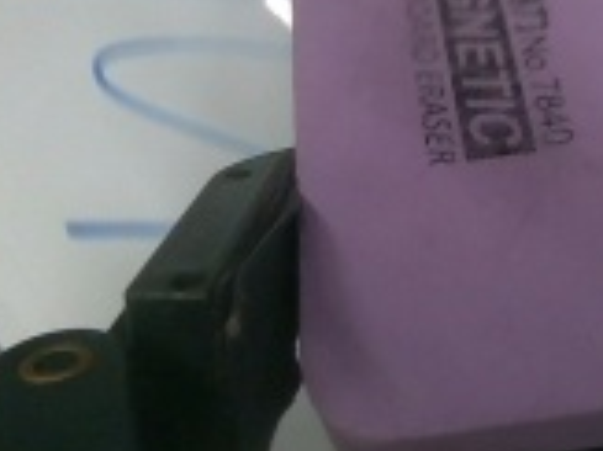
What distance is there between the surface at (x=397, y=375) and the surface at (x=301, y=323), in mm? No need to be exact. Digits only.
11
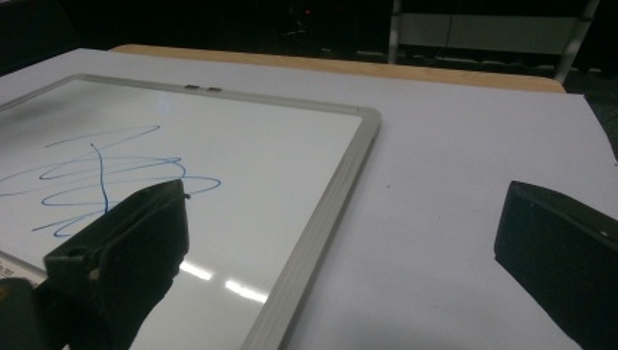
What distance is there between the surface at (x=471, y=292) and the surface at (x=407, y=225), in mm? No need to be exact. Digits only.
54
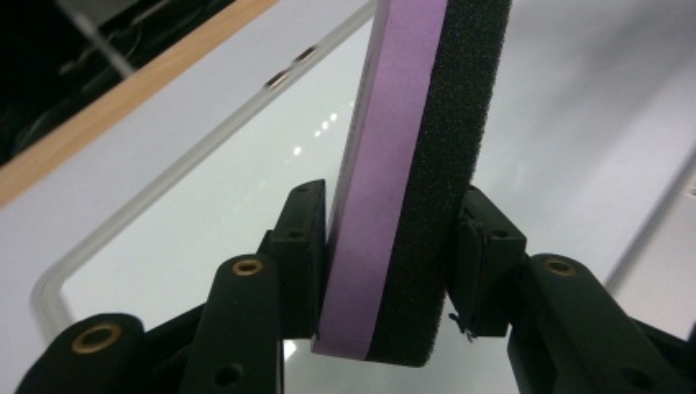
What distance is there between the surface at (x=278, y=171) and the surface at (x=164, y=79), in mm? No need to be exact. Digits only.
226
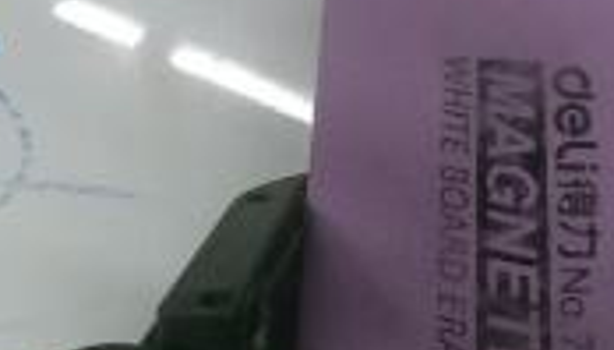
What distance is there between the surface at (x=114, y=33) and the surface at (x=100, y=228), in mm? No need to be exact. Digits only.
35
